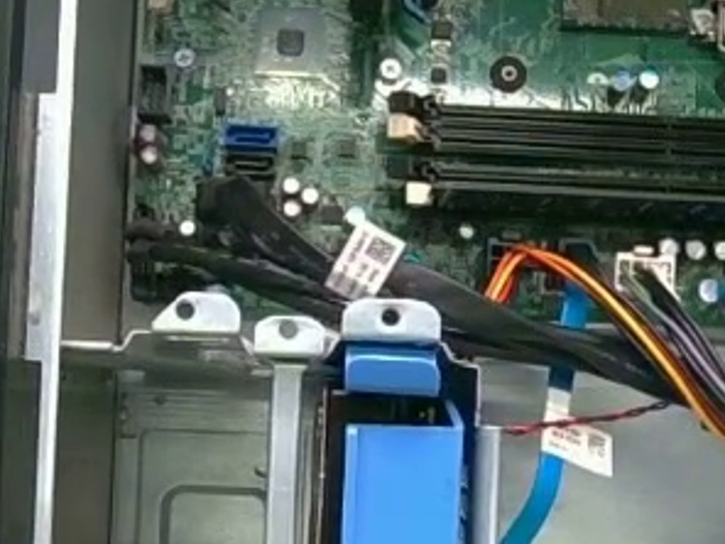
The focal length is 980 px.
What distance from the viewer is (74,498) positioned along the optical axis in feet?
0.858

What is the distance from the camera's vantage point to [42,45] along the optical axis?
0.165m

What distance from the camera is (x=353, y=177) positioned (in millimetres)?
318

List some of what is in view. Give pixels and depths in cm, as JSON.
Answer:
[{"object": "disk", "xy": [400, 493], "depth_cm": 16.8}]

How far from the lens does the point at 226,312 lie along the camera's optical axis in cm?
16.9

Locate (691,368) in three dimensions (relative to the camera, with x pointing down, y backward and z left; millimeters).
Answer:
(26, -262, -90)

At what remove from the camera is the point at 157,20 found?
32.2cm

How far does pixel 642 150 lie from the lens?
0.316m

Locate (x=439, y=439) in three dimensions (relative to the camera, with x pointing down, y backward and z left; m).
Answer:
(0.030, -0.170, -0.014)

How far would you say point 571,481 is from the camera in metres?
0.327

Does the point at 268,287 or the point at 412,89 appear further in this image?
the point at 412,89

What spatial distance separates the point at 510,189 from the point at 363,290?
6.7 cm

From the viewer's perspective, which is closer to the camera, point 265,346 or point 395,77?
point 265,346

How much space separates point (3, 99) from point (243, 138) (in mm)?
155

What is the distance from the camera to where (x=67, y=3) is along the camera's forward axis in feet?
0.548

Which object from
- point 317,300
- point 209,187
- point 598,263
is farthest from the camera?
point 598,263

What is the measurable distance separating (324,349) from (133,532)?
17.5 cm

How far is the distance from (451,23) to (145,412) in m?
0.163
